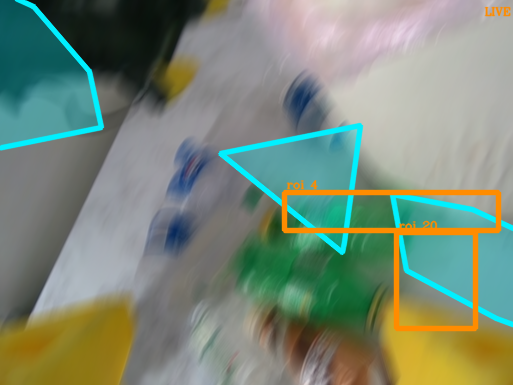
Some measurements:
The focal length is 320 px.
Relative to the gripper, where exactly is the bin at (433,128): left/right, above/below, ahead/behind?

right: 0.091 meters, then up: 0.035 meters, then forward: 0.095 meters

